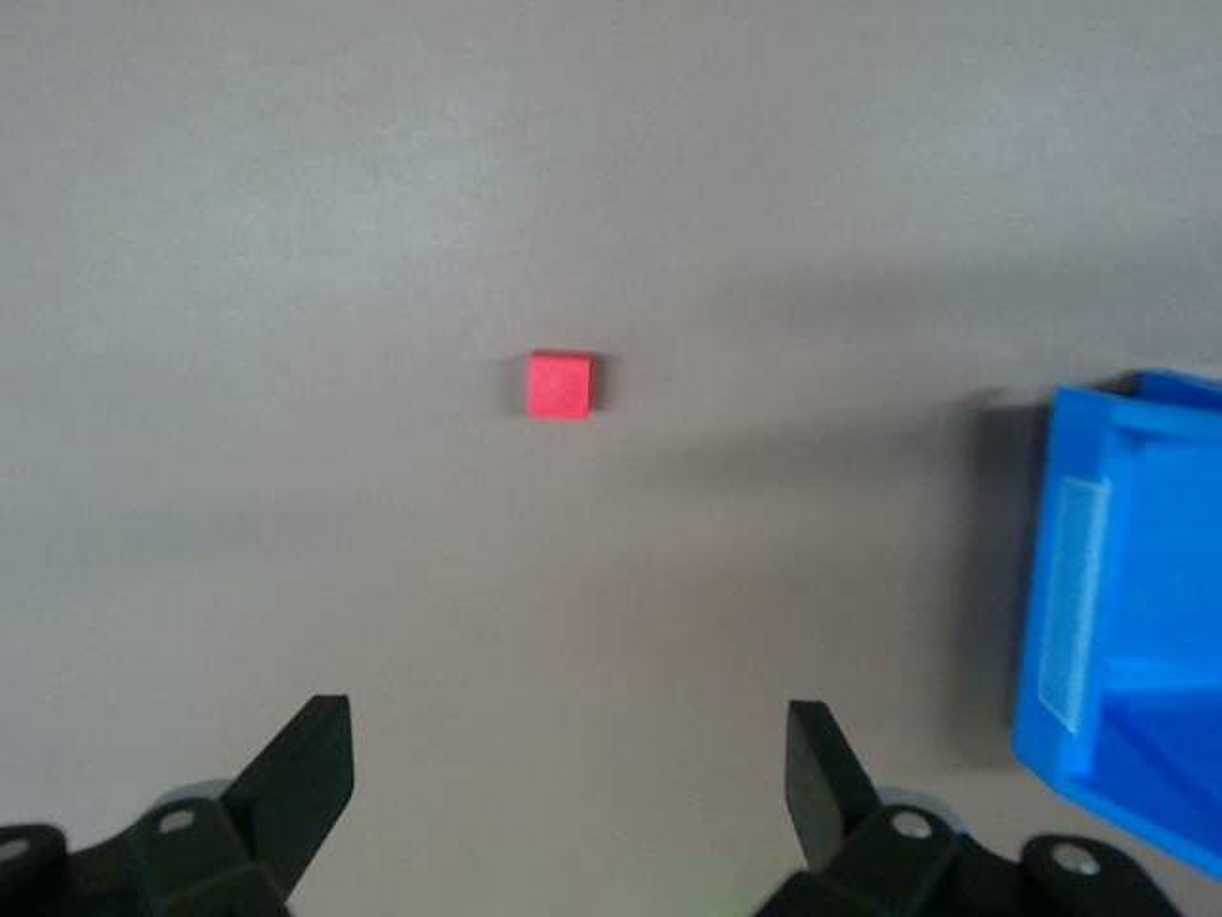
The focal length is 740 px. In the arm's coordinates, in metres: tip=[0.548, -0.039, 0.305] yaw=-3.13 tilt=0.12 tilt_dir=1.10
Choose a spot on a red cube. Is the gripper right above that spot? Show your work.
Red cube: at (560, 384)
Going straight down, the gripper lands at: (626, 473)
Offset right in the picture ≈ -0.035 m
Offset up in the picture ≈ 0.058 m
Picture right, in the arm's axes = (cos(yaw), sin(yaw)) = (cos(-3.13), sin(-3.13)) = (-1.000, -0.012)
Picture up, in the arm's axes = (-sin(yaw), cos(yaw)) = (0.012, -1.000)
Move = offset right × picture right + offset up × picture up = -0.035 × (-1.000, -0.012) + 0.058 × (0.012, -1.000) = (0.036, -0.058) m
Target = tip + move = (0.548, -0.039) + (0.036, -0.058) = (0.584, -0.097) m
Length of the move = √(0.036² + (-0.058)²) = 0.068 m
Lined up (within 0.02 m)? 0.068 ≥ 0.02, so no
